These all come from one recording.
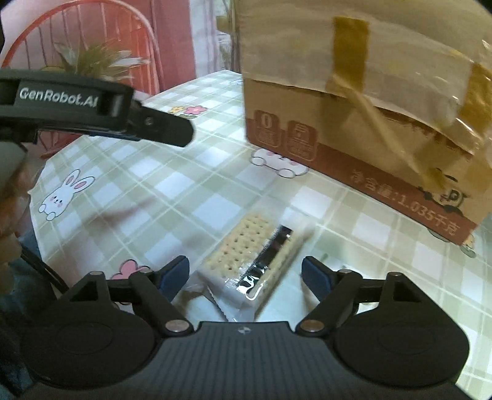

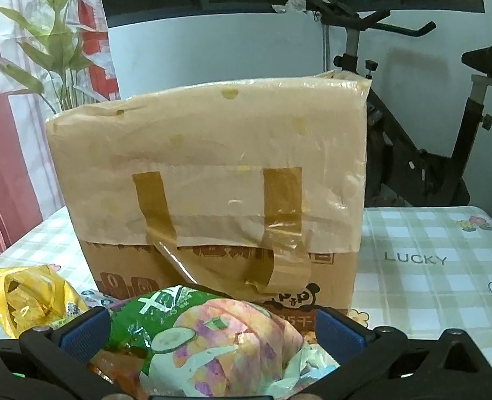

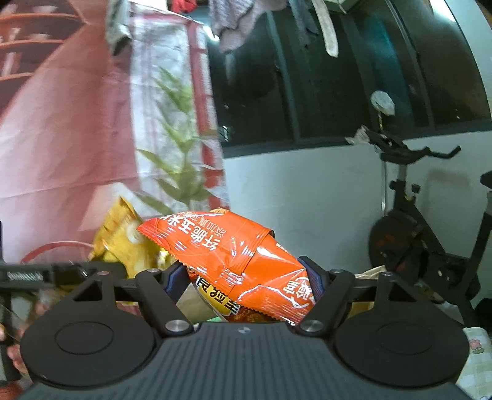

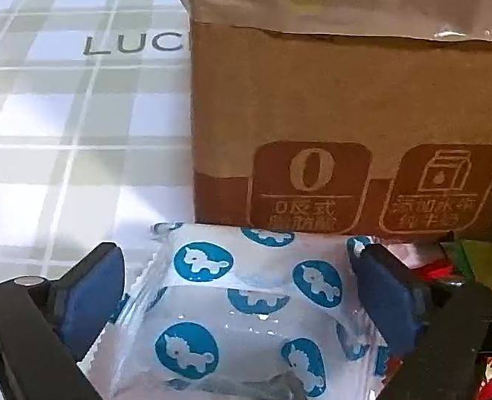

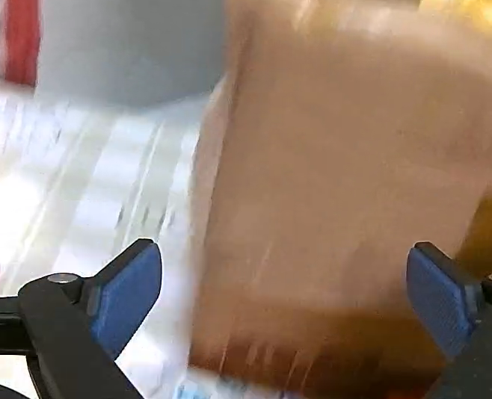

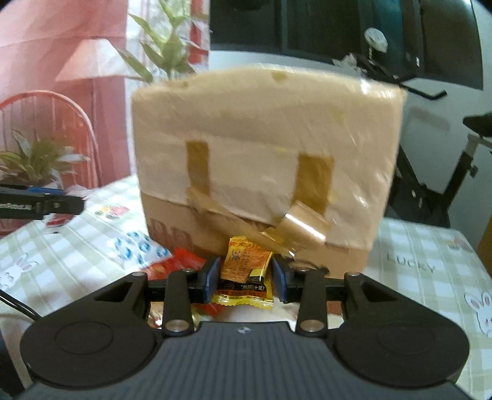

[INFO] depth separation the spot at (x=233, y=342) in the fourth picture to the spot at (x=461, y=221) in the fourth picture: 2.0 inches.
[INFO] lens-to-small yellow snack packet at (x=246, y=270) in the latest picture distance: 5.1 inches.
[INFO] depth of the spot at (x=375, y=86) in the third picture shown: 56.1 inches.
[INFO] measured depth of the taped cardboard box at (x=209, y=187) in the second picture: 9.6 inches.
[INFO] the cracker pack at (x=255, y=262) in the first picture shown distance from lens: 5.8 inches.
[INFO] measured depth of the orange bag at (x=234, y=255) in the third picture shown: 4.7 inches.
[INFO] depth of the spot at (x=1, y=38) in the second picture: 18.7 inches.
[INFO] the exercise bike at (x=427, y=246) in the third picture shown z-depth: 34.0 inches.
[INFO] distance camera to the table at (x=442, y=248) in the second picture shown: 15.2 inches.
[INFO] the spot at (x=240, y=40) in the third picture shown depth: 34.5 inches.
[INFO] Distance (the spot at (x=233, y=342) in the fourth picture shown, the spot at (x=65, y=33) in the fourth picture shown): 8.8 inches.
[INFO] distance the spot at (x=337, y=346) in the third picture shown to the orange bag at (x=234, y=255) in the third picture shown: 3.2 inches.
